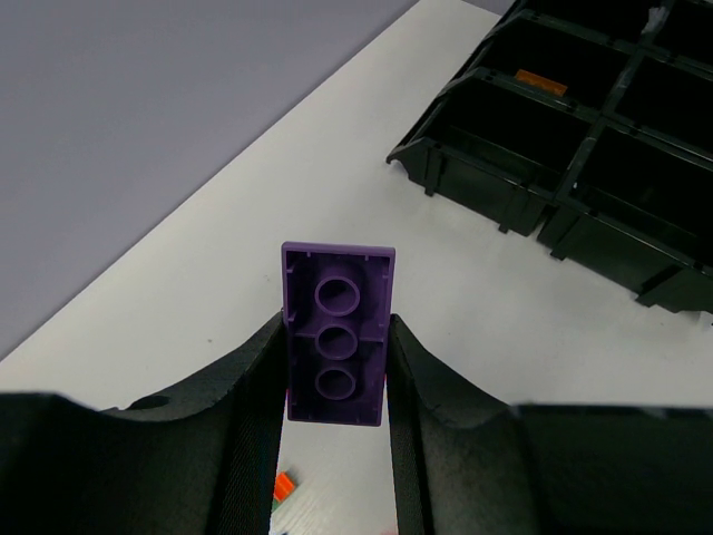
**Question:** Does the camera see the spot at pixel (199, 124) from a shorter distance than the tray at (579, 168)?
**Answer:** no

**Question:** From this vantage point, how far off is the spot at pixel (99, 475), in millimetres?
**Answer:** 44 mm

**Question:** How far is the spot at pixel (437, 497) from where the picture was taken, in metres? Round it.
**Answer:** 0.06 m

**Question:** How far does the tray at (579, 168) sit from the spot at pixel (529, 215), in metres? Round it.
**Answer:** 0.06 m

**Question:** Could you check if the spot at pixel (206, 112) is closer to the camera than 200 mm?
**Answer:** no

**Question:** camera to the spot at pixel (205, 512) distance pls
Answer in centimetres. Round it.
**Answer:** 7 cm

